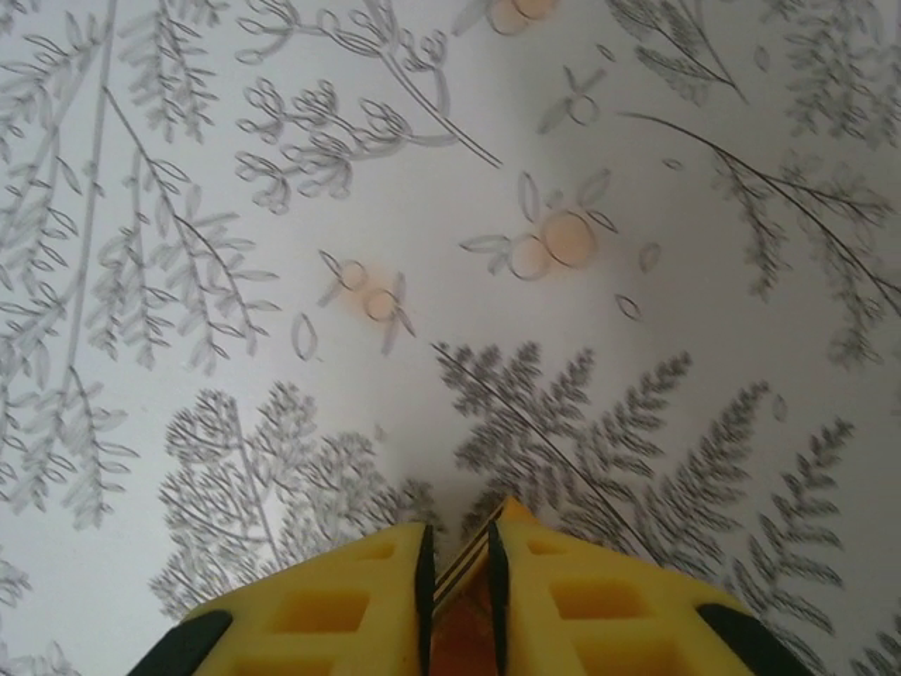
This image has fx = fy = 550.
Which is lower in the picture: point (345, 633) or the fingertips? Point (345, 633).
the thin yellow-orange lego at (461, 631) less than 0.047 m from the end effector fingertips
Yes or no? Yes.
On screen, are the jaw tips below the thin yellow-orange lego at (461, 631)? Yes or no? No.
